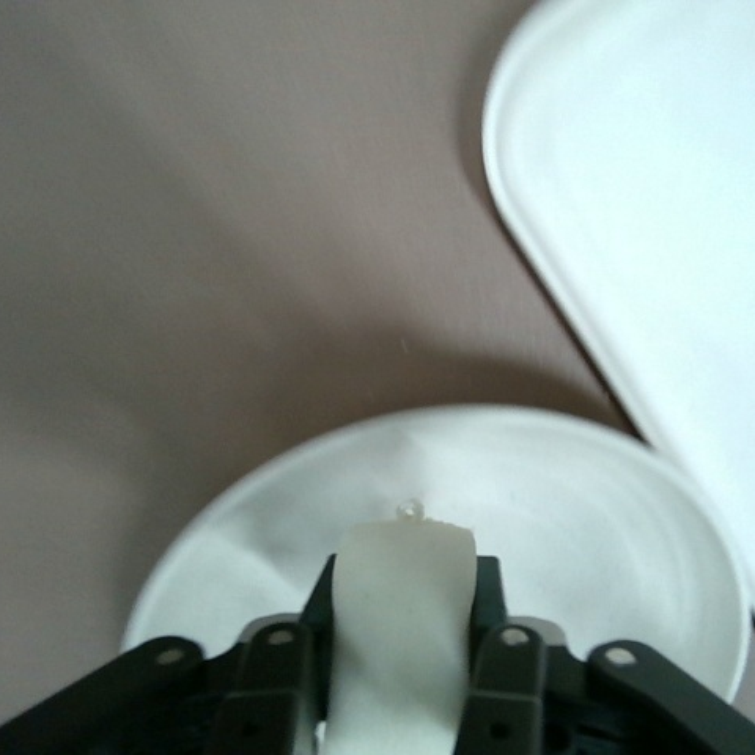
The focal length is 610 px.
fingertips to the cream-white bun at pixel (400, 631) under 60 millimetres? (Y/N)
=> Y.
